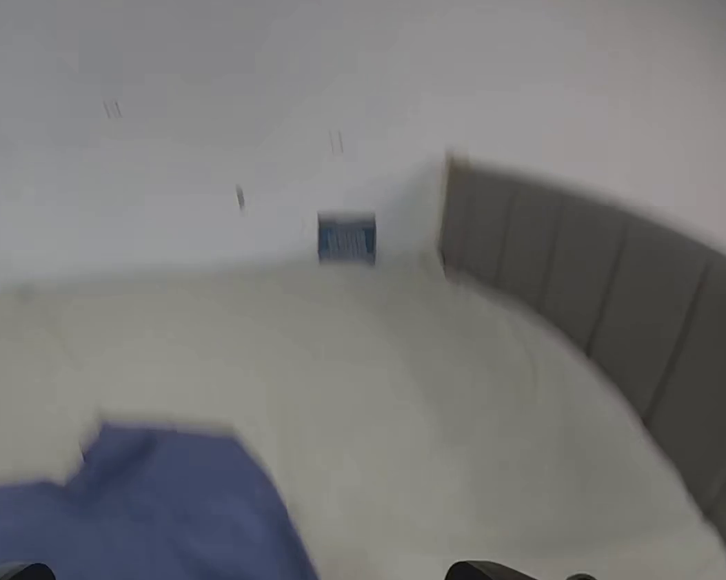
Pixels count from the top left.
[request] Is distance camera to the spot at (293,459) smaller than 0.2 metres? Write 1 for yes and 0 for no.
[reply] 0
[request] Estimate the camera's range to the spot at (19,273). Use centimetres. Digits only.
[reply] 88.4
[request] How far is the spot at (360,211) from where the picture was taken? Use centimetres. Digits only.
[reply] 118.7
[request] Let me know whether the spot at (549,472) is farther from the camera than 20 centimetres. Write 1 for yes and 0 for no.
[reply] 1
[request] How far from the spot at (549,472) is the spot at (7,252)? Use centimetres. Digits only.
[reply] 140.6
